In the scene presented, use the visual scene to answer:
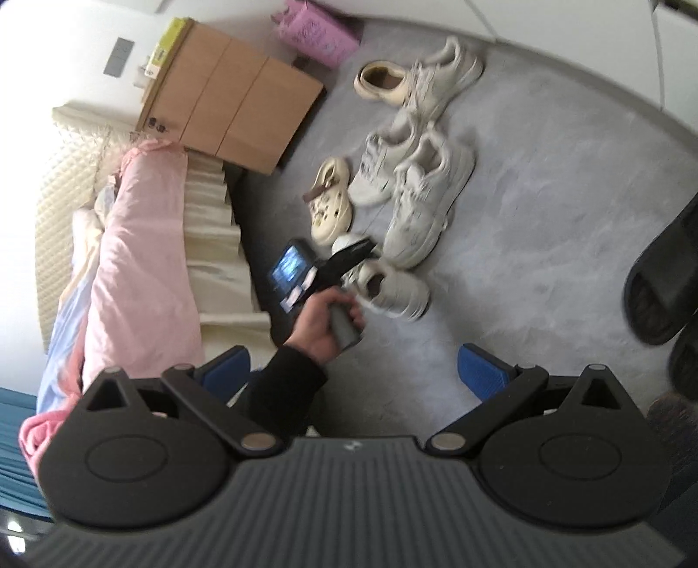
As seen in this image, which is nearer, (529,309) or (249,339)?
(529,309)

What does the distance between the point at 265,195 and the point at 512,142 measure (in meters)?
0.992

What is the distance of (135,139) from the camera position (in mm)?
1082

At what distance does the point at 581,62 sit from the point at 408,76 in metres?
0.442

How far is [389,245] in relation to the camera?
0.635 metres

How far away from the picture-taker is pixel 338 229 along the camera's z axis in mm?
815

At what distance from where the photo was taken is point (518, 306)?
19.17 inches

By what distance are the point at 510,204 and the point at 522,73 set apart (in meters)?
0.303

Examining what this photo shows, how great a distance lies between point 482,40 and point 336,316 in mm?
714

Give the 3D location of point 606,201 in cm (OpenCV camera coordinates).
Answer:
(39.8, -11.5, 39.1)

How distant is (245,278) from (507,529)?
0.847 meters

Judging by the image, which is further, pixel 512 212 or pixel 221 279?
pixel 221 279

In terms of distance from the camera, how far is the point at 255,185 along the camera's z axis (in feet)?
4.441

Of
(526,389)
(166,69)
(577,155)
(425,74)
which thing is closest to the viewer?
(526,389)

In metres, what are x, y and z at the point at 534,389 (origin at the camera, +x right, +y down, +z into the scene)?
(0.047, 0.030, 0.073)

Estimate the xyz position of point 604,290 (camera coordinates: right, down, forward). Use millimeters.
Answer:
(375, 24, 382)

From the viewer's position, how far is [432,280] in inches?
24.60

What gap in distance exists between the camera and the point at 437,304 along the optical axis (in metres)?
0.607

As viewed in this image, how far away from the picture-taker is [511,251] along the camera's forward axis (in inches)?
20.15

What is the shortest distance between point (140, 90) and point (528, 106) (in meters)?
1.465

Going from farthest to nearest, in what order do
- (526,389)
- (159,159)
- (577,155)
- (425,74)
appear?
1. (159,159)
2. (425,74)
3. (577,155)
4. (526,389)

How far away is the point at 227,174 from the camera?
141.3cm
